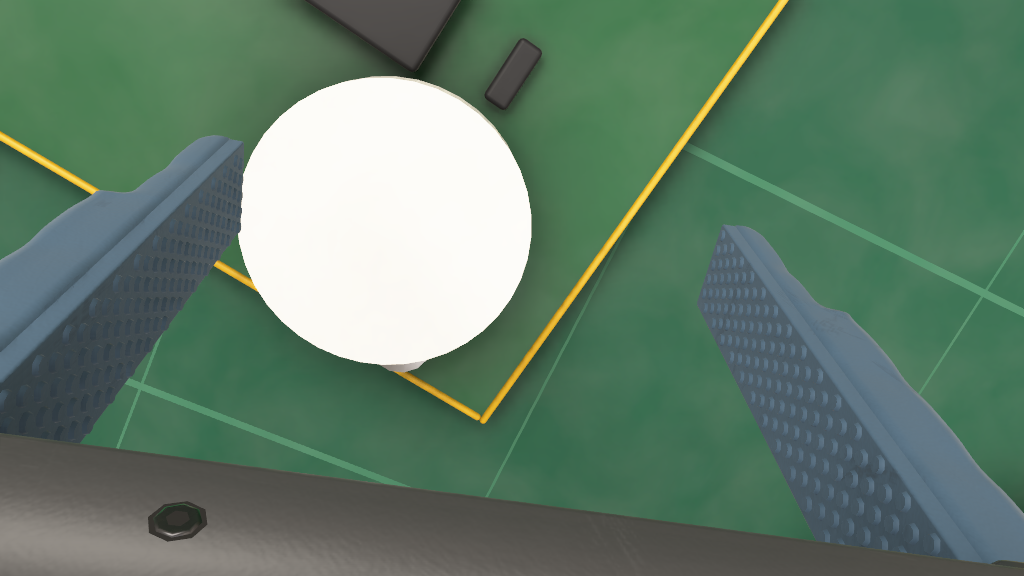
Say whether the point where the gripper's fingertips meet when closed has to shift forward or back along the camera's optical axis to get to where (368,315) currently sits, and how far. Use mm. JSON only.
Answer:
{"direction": "forward", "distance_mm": 77}

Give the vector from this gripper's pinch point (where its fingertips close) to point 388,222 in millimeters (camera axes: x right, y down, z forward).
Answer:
(-35, -7, 68)

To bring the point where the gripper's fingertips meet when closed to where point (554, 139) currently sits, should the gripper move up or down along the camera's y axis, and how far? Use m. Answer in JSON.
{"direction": "up", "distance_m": 0.041}

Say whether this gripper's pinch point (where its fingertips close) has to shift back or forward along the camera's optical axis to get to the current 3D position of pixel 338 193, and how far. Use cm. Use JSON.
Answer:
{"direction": "forward", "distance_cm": 6.4}

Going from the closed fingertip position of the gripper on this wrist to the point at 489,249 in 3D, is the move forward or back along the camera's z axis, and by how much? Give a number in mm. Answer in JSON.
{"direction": "forward", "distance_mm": 72}

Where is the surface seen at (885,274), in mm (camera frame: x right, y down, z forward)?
(159, -6, 342)

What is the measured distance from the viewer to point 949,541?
10.6cm

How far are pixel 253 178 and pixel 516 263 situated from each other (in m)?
0.09

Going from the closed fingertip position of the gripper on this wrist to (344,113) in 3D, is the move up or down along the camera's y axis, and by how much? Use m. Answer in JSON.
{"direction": "up", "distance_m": 0.041}

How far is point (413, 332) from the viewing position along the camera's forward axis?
287mm

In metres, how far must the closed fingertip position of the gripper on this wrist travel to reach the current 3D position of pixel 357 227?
0.08

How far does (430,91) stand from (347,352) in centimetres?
9.6

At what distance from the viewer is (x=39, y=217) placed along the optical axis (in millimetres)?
316

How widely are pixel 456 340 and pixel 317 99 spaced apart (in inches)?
3.74

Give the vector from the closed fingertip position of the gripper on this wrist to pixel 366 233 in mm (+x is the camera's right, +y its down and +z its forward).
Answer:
(-42, -3, 68)

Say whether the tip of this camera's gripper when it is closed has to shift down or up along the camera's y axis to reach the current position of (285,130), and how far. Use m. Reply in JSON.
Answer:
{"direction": "up", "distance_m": 0.036}

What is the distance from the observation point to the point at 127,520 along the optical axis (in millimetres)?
68

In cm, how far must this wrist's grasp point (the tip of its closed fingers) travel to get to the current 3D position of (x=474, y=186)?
6.9

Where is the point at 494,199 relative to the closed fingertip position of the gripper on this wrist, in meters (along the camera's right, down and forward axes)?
(0.002, -0.014, 0.068)

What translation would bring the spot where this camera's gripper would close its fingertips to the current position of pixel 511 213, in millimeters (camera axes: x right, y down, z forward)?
(7, -10, 69)
